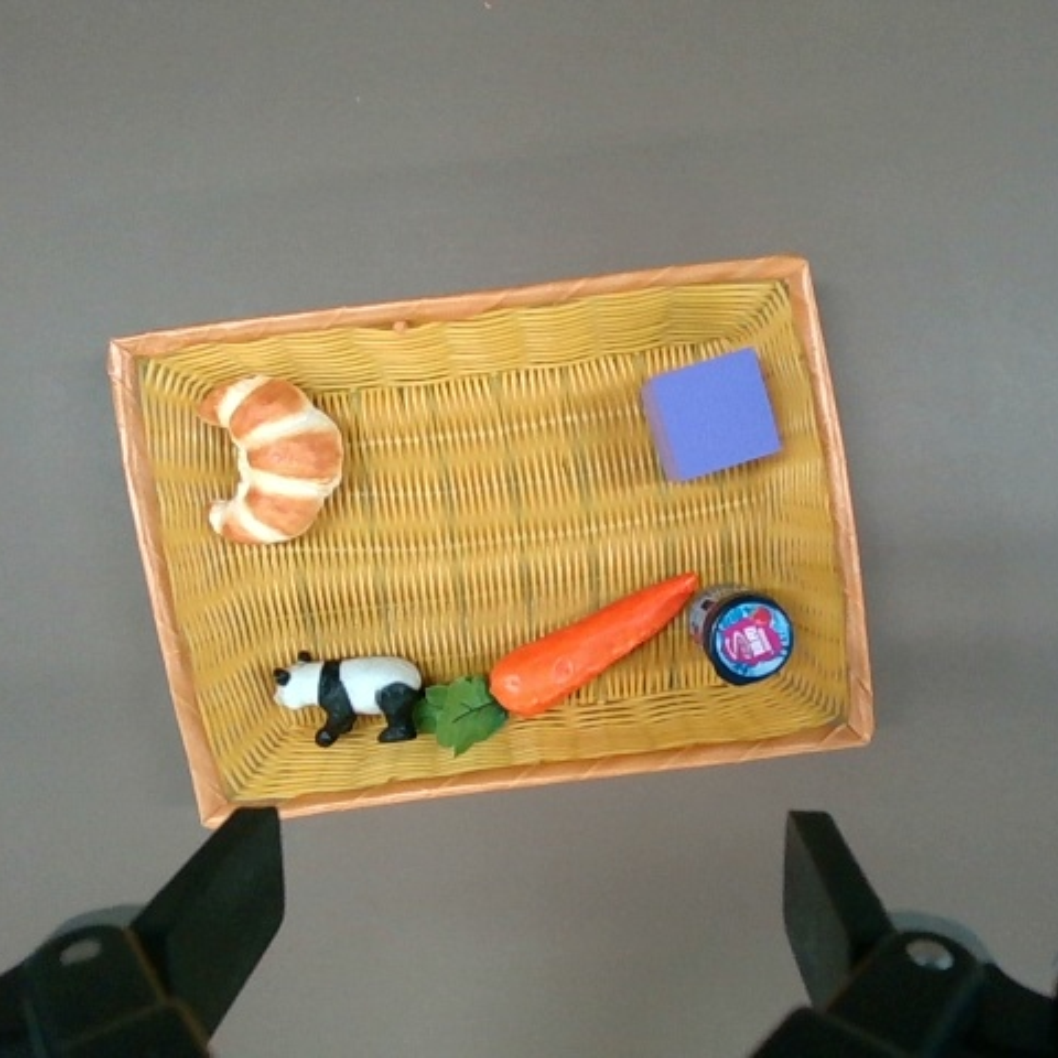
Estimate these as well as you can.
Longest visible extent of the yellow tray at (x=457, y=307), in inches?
15.7 in
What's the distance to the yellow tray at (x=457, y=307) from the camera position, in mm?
476 mm
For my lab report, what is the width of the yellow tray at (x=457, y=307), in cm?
27.9 cm
